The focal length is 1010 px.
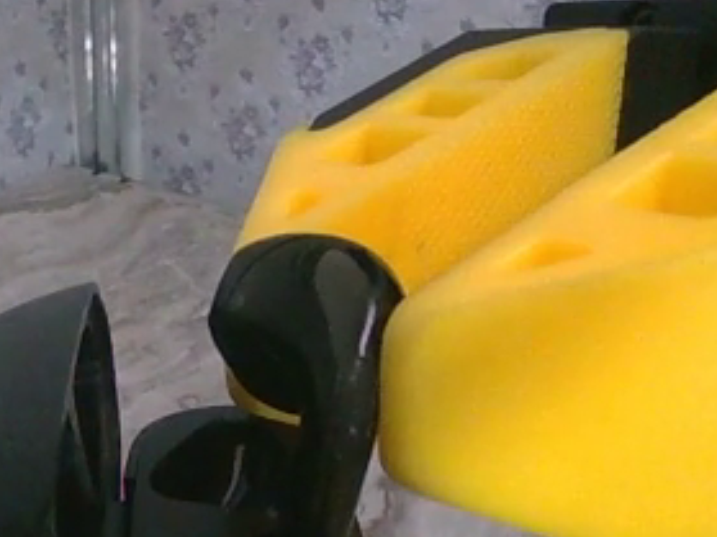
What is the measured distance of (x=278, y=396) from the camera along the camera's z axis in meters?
0.08

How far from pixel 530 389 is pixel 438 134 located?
4.0 cm

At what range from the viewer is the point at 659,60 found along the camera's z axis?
0.428ft

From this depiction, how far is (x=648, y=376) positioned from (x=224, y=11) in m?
0.77

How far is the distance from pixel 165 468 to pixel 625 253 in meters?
0.04

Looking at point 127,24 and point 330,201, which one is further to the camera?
point 127,24

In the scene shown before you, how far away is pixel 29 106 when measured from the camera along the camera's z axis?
2.634ft

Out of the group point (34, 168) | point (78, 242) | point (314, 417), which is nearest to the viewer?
point (314, 417)

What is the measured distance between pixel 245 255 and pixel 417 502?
41.9 centimetres

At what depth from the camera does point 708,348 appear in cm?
7.6

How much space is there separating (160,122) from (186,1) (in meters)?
0.11

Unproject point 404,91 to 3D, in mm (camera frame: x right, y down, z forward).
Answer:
(5, -21, 125)

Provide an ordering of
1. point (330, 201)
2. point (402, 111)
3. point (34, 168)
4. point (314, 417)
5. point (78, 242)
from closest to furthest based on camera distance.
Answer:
point (314, 417)
point (330, 201)
point (402, 111)
point (78, 242)
point (34, 168)

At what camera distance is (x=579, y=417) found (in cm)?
7.7

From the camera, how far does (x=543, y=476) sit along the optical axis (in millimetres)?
78

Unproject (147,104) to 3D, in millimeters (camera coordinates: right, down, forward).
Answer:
(-183, -141, 873)

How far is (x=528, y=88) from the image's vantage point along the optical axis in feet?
0.38

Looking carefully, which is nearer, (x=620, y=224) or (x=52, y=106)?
(x=620, y=224)

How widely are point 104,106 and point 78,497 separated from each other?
0.83 metres

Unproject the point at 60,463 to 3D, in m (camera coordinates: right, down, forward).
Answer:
(-0.020, 0.013, 0.065)

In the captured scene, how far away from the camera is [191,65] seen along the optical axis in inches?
33.03

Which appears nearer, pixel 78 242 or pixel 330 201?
pixel 330 201

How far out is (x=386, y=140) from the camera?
0.373 ft
